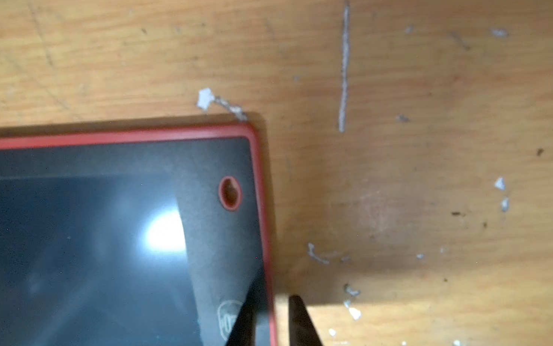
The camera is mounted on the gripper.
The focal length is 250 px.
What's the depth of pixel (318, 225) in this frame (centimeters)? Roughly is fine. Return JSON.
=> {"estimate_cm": 8}
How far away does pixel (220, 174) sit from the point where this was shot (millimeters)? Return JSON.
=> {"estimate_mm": 74}
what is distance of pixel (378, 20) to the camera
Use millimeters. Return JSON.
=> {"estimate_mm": 65}
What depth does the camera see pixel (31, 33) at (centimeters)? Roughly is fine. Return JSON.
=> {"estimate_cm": 6}
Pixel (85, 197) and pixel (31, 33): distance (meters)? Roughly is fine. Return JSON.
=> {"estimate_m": 0.04}
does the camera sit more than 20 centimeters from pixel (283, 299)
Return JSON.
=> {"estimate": false}
